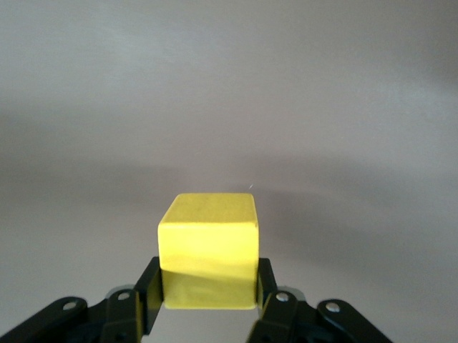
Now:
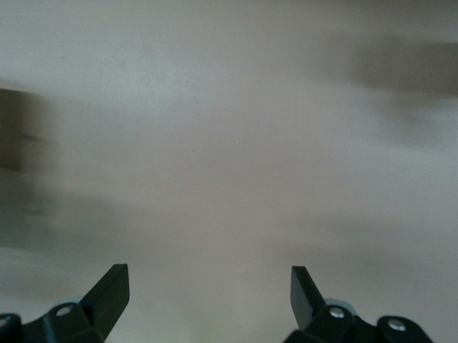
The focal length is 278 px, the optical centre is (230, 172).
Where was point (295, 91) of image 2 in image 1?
[368, 100]
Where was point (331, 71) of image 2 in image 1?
[444, 62]
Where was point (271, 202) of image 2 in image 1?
[304, 291]
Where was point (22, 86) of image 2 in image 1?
out of view
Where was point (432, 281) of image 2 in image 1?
out of view
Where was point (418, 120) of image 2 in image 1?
out of view
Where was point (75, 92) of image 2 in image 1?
out of view
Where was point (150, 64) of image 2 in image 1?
[81, 34]
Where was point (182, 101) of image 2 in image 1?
[147, 110]
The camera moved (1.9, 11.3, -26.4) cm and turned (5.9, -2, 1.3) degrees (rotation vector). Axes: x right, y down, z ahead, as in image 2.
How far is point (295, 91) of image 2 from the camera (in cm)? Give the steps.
In image 1: (368, 100)
Lens distortion: small
With the camera's turn undone = (368, 100) rotated by (-5.9, 2, -1.3) degrees = (376, 126)
Shift in x = 376 - 295 = 81 px
Pixels from centre = 376 - 230 = 146 px
Depth = (focal length * move right - pixels from centre * move ahead) / shift = (278 * 1.9 - 146 * (-26.4)) / 81 = (528.2 - (-3854.4)) / 81 = 4382.6 / 81 = 54.1 cm
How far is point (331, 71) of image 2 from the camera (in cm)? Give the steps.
In image 1: (444, 62)
Lens distortion: small
With the camera's turn undone = (444, 62) rotated by (-5.9, 2, -1.3) degrees = (450, 87)
Shift in x = 450 - 331 = 119 px
Pixels from centre = 450 - 230 = 220 px
Depth = (focal length * move right - pixels from centre * move ahead) / shift = (278 * 1.9 - 220 * (-26.4)) / 119 = (528.2 - (-5808)) / 119 = 6336.2 / 119 = 53.2 cm
